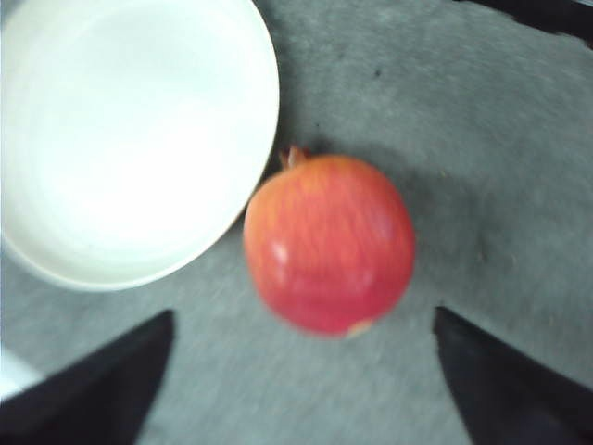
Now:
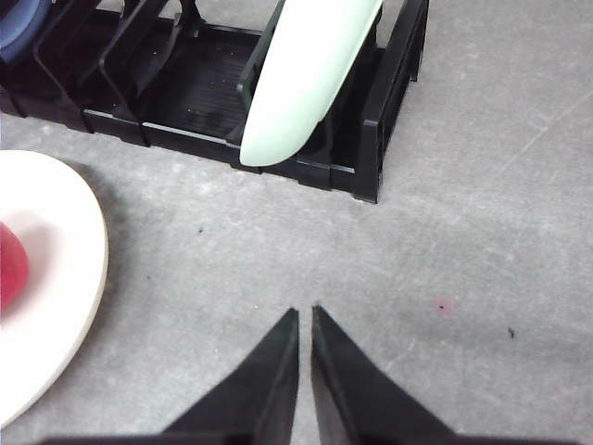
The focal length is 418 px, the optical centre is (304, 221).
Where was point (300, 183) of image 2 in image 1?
[516, 20]
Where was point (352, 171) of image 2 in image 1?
out of view
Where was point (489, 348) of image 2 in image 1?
out of view
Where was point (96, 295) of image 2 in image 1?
[269, 141]
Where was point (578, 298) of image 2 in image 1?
out of view
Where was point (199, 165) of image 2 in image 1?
out of view
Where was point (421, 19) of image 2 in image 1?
out of view
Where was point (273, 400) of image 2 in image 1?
on the gripper
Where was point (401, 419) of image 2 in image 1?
on the gripper
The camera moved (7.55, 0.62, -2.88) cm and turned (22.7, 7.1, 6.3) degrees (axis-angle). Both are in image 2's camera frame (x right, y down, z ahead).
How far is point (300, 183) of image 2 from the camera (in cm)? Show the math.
Same point in image 1: (516, 20)
Lens distortion: small
Without the rotation = (516, 20) rotated by (-22.7, -7.1, -6.3) degrees = (425, 188)
Shift in x = 425 − 300 = 125 px
Pixels from centre = 425 − 304 = 121 px
Depth = (focal length × move right − pixels from centre × move ahead) / shift = (418 × 7.55 − 121 × (-2.88)) / 125 = (3155.9 − (-348.48)) / 125 = 3504.38 / 125 = 28.0 cm
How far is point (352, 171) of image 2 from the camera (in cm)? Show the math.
Same point in image 1: out of view, so can't triangulate
Depth by eye ≈ 25.7 cm
